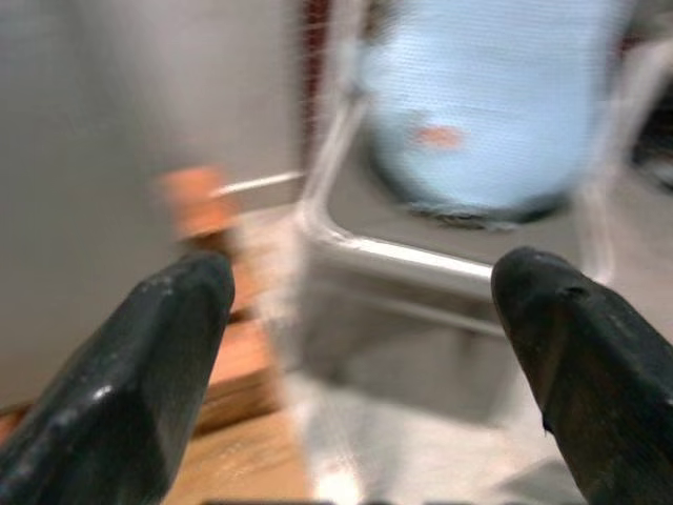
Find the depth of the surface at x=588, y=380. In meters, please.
0.067

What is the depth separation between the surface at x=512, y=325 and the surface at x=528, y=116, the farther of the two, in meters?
0.447

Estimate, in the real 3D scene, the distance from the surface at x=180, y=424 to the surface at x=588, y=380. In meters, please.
0.068

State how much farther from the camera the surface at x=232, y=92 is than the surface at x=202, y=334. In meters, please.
0.785

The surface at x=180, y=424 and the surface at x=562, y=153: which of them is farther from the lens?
surface at x=562, y=153

